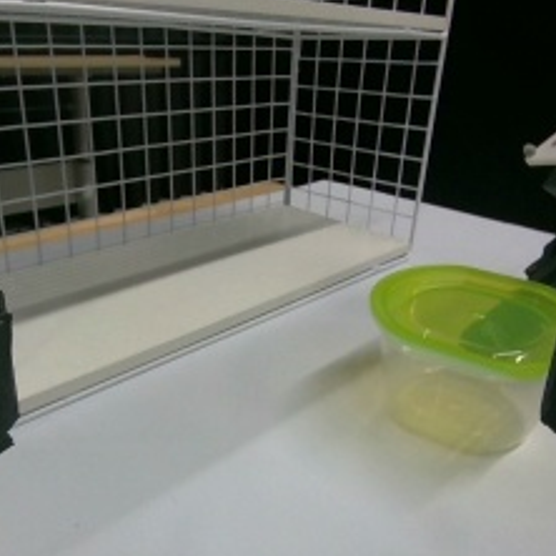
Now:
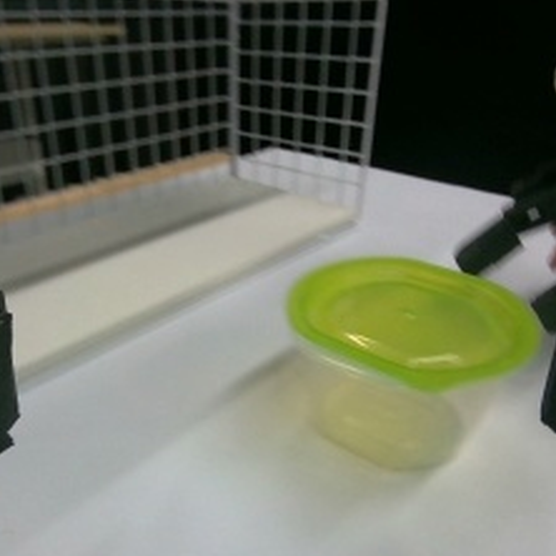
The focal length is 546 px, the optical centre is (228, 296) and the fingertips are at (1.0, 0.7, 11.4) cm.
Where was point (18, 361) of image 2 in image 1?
[88, 367]
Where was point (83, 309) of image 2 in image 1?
[148, 321]
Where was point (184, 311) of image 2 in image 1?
[242, 328]
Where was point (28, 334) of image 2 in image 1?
[97, 342]
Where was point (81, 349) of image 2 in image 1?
[146, 358]
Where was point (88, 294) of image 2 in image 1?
[152, 308]
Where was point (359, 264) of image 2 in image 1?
[435, 270]
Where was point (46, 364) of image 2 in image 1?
[113, 370]
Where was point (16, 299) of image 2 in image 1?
[83, 309]
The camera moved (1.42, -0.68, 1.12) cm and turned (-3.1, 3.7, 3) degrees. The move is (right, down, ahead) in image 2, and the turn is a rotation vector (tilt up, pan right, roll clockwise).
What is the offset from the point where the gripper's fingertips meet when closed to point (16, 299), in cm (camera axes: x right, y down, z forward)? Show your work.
Match in image 1: (83, 309)
Lens distortion: small
Corrected for the turn = (83, 309) rotated by (3.1, -3.7, -3) degrees = (45, 288)
Shift in x = 45 - 16 = 29 px
Pixels from centre = 45 - 228 = -183 px
Depth = (focal length * move right - pixels from centre * move ahead) / shift = (546 * 1.42 - (-183) * 1.12) / 29 = (775.32 - (-204.96)) / 29 = 980.28 / 29 = 33.8 cm
Right of the camera = (x - centre x) * depth / focal length = (16 - 228) * 33.8 / 546 = -13.1 cm
Down from the camera = (y - centre y) * depth / focal length = (299 - 296) * 33.8 / 546 = 0.2 cm
From the fingertips = (right, down, depth) - fingertips = (-13.1, 0.2, 33.8) - (1.0, 0.7, 11.4) = (-14.1, -0.5, 22.4) cm
Between the fingers? no
